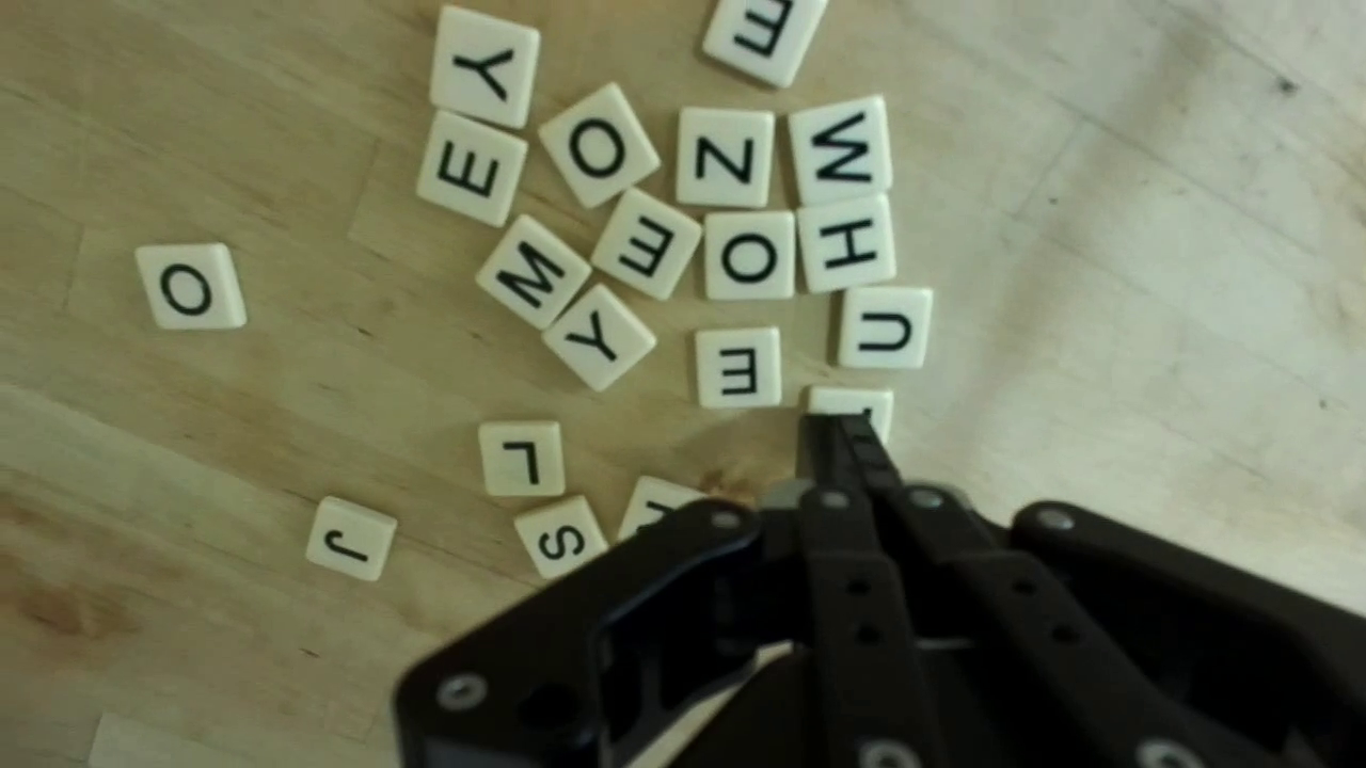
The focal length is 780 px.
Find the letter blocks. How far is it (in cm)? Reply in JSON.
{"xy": [749, 257], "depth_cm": 16.5}
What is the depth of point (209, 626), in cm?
21.0
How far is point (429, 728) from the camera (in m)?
0.080
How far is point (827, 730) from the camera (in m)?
0.072
